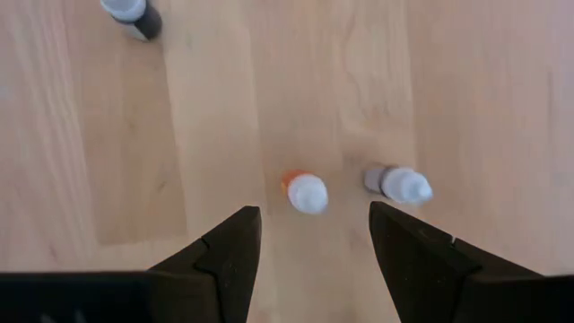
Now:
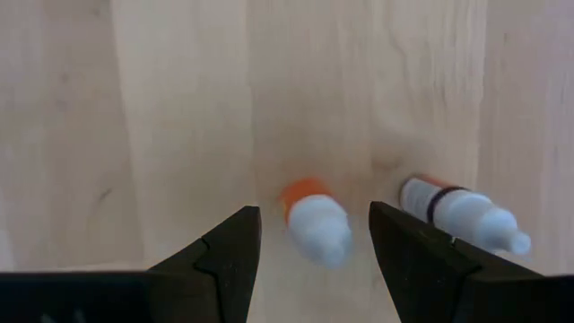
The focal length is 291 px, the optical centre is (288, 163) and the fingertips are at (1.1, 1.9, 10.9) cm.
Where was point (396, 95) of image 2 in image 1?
[355, 112]
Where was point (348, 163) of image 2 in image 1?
[325, 157]
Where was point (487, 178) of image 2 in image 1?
[423, 162]
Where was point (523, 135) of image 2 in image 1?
[444, 132]
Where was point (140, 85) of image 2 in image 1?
[184, 114]
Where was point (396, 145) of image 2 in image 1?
[358, 143]
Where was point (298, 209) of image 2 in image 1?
[293, 183]
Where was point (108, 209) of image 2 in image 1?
[163, 196]
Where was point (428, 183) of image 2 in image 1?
[379, 166]
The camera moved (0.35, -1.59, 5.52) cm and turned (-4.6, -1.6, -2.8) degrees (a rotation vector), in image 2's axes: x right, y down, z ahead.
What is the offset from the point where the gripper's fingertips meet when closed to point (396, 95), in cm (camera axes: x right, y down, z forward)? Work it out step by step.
Same point in image 1: (355, 112)
Lens distortion: small
With the camera's turn undone = (355, 112) rotated by (4.6, 1.6, 2.8) degrees = (368, 91)
Shift in x = 368 − 396 = -28 px
Pixels from centre = 368 − 288 = 80 px
Depth = (focal length × move right − pixels from centre × move ahead) / shift = (291 × 0.35 − 80 × 5.52) / (-28) = (101.85 − 441.6) / (-28) = -339.75 / (-28) = 12.1 cm
Right of the camera = (x − centre x) × depth / focal length = (396 − 288) × 12.1 / 291 = 4.5 cm
Down from the camera = (y − centre y) × depth / focal length = (95 − 163) × 12.1 / 291 = -2.8 cm
Offset = (right, down, depth) − fingertips = (4.5, -2.8, 12.1) − (1.1, 1.9, 10.9) = (3.4, -4.7, 1.2) cm
Between the fingers? no
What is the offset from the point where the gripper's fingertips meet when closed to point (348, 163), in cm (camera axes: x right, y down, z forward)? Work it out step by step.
Same point in image 1: (325, 157)
Lens distortion: small
With the camera's turn undone = (325, 157) rotated by (4.6, 1.6, 2.8) degrees = (334, 136)
Shift in y = 136 − 163 = -27 px
Pixels from centre = 136 − 163 = -27 px
Depth = (focal length × move down − pixels from centre × move ahead) / shift = (291 × (-1.59) − (-27) × 5.52) / (-27) = (-462.69 − (-149.04)) / (-27) = -313.65 / (-27) = 11.6 cm
Right of the camera = (x − centre x) × depth / focal length = (348 − 288) × 11.6 / 291 = 2.4 cm
Down from the camera = (y − centre y) × depth / focal length = (163 − 163) × 11.6 / 291 = 0.0 cm
Offset = (right, down, depth) − fingertips = (2.4, 0.0, 11.6) − (1.1, 1.9, 10.9) = (1.3, -1.9, 0.7) cm
Between the fingers? maybe
